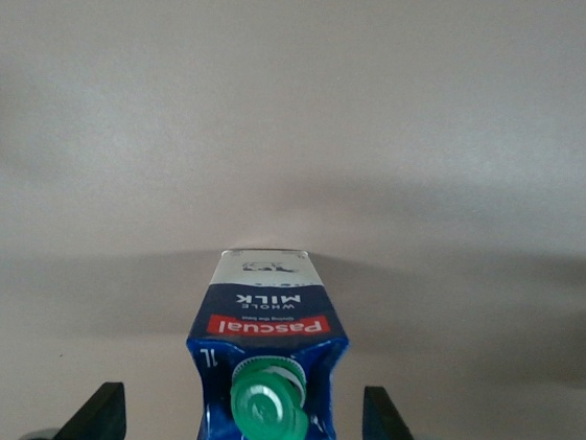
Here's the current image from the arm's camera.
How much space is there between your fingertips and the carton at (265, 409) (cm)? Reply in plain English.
About 1.4cm from the carton at (265, 409).
